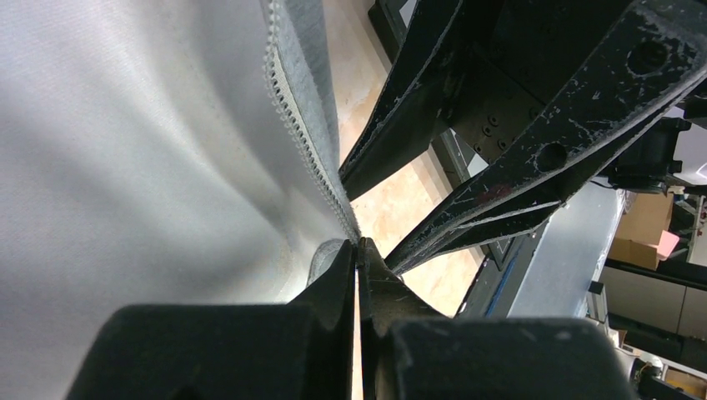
[request] I'm trying to tell which is farther from the camera, pixel (348,258) or pixel (314,231).
[reply] Pixel (314,231).
[request] I'm trying to tell which is farther from the camera, pixel (310,157) or pixel (645,235).
[reply] Pixel (645,235).
[request] I'm trying to tell which is farther from the camera, the zipper tape located at (303,133) or pixel (371,143).
[reply] Pixel (371,143).
